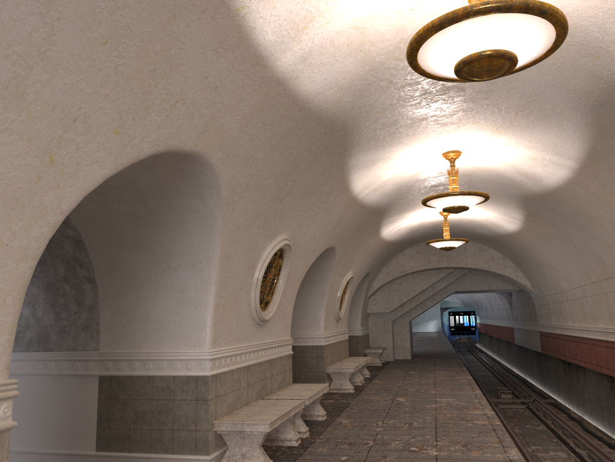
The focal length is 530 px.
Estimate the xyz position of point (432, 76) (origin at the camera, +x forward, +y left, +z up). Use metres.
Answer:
(3.86, -0.91, 1.12)

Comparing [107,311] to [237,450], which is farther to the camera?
[107,311]

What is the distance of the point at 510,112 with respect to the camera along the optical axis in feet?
21.3

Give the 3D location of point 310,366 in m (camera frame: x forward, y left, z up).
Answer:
(11.25, -0.07, -2.85)

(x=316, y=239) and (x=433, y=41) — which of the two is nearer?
(x=433, y=41)

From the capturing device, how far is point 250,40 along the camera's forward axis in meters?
3.77

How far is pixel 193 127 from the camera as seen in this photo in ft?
13.2

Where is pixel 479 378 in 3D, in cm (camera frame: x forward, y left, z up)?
(2272, -734, -629)

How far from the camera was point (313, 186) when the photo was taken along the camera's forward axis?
700 centimetres

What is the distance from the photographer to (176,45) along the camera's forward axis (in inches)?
130

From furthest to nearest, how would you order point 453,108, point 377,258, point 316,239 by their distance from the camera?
point 377,258
point 316,239
point 453,108

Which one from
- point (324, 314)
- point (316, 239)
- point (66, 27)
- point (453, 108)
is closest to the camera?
point (66, 27)

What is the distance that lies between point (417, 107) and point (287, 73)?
2400 mm

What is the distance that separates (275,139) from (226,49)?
160 cm

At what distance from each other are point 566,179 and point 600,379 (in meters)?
5.70

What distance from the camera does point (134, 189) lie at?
5.01 meters

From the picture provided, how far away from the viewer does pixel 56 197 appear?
3086mm

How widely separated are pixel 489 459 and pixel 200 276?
3.63 metres

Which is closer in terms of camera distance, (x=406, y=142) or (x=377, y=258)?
(x=406, y=142)

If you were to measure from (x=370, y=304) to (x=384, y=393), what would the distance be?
7.81m

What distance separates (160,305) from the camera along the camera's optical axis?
5707 mm

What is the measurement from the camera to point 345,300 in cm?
1342

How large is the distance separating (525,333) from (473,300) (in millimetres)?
19528
